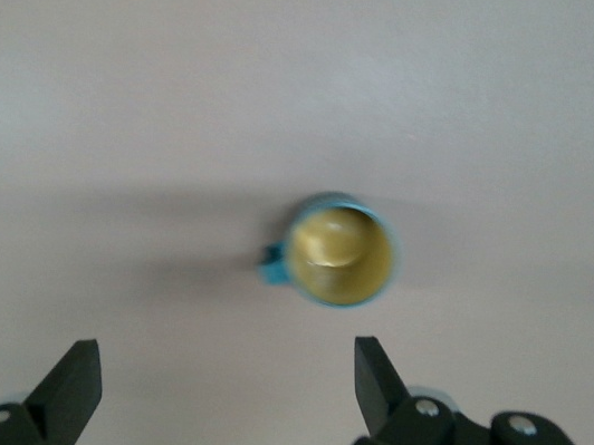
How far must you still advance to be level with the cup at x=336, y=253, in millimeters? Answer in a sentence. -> The forward offset of the cup at x=336, y=253 from the gripper's fingertips along the gripper's axis is 237 mm.
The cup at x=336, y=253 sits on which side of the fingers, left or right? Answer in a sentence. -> Relative to the gripper, the cup at x=336, y=253 is on the right.
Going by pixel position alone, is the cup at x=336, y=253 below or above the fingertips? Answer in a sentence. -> In the 2D image, the cup at x=336, y=253 is above the fingertips.
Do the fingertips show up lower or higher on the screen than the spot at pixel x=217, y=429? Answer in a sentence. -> The fingertips are higher in the camera image.
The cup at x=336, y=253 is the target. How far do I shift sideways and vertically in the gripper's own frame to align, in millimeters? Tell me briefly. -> Move the gripper 88 mm right and 29 mm down.
